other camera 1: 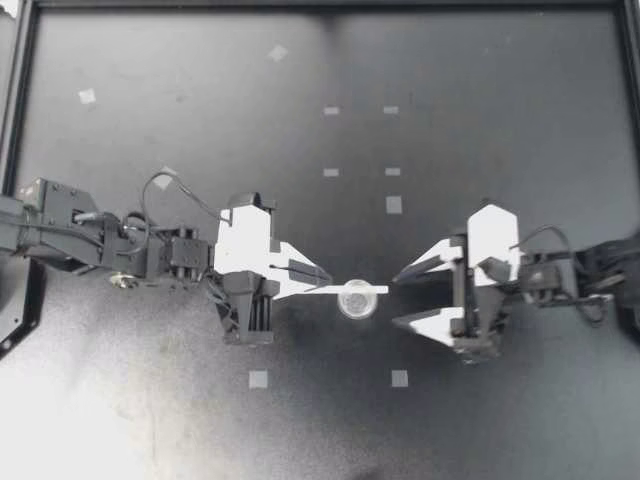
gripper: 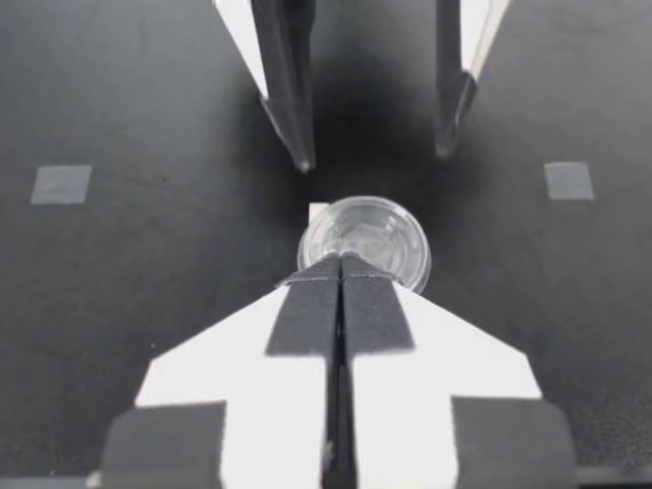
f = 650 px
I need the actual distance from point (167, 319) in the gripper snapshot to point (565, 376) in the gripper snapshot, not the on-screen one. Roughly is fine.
15 cm
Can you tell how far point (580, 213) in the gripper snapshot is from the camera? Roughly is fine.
27 cm
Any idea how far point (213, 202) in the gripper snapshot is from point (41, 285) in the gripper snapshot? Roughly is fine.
7 cm
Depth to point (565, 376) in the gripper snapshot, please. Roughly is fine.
24 cm
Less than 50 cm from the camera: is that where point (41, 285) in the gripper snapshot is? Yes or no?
Yes
